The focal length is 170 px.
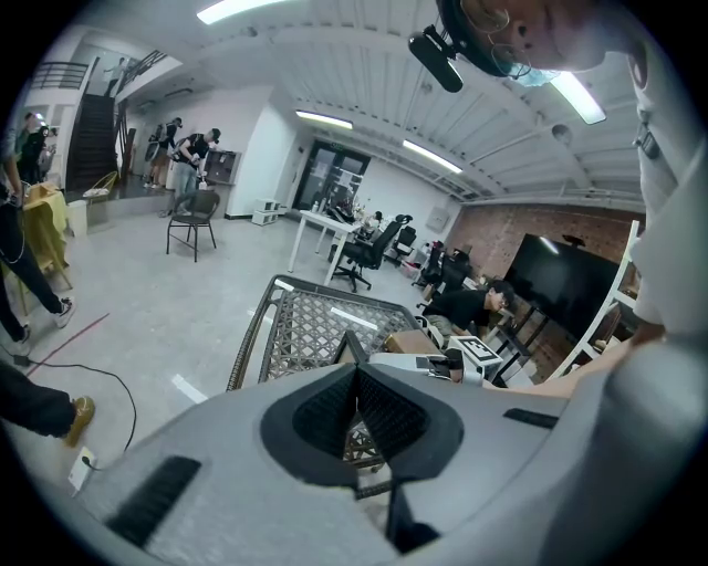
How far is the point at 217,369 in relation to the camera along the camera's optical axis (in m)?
0.698

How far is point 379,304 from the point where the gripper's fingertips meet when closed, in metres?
0.630

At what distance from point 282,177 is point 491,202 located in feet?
16.706

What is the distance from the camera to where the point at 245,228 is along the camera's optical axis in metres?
2.714

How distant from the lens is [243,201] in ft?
9.531

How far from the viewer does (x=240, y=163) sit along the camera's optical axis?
234.5 centimetres

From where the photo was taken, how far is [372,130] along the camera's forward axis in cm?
307.1

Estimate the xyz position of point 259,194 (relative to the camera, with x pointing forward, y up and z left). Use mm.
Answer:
(3253, 1972, 2115)

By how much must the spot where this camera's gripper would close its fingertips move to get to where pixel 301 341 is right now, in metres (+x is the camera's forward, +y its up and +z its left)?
(0.283, -0.098, 0.136)

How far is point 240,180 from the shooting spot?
2.537 meters

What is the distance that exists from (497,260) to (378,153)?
382.6 centimetres

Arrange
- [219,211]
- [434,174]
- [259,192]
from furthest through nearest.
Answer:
[434,174] > [259,192] > [219,211]

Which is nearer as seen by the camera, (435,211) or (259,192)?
(259,192)

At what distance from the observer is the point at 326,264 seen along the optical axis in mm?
2686

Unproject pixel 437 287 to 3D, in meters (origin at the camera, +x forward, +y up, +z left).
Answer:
(2.290, -0.109, -1.245)

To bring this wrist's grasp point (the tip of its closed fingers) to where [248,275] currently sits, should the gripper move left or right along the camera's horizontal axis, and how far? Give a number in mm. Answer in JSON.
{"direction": "left", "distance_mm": 1087}

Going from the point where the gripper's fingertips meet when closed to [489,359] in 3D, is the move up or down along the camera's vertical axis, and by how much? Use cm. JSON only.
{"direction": "down", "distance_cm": 5.2}

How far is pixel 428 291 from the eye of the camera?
119.61 inches

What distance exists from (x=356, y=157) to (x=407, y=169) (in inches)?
60.20

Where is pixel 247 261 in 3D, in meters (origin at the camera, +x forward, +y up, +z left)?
(1.785, 0.228, 1.252)

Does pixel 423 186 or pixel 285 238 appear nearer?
pixel 285 238

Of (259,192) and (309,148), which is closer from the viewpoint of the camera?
(259,192)

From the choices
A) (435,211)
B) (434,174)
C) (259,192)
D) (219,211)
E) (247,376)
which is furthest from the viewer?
(435,211)

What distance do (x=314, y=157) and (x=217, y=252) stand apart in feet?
14.389

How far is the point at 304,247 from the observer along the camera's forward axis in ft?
9.908

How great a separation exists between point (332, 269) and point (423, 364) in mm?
1750

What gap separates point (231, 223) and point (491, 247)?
492.8cm
